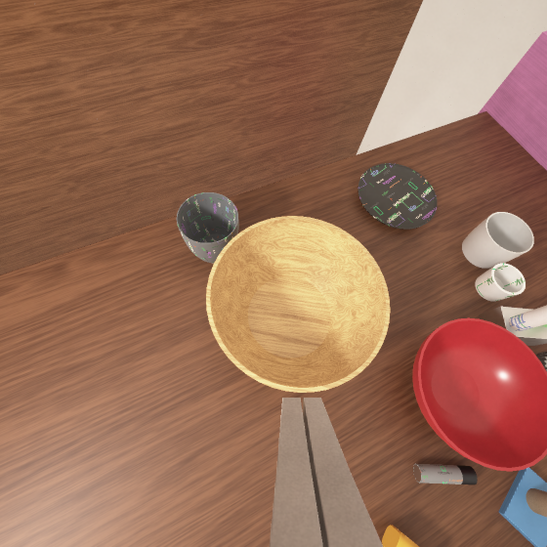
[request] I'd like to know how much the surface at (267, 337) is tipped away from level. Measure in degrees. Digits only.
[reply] 0
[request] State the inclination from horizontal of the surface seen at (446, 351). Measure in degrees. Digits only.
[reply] 36
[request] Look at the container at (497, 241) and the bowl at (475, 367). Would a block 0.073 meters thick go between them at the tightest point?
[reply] Yes
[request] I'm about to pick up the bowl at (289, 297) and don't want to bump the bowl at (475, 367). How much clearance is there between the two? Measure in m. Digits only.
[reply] 0.059
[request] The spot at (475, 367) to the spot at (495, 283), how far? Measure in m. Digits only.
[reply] 0.120
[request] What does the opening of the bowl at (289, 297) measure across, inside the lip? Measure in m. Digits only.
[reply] 0.191
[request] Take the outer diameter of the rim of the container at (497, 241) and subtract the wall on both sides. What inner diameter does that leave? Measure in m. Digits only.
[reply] 0.065
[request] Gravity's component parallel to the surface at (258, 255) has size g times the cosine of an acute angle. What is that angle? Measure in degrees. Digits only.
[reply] 27
